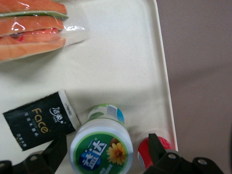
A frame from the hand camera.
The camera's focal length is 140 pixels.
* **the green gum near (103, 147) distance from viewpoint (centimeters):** 11.3
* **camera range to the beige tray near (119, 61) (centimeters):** 18.7
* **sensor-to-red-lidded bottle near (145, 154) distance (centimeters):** 17.8
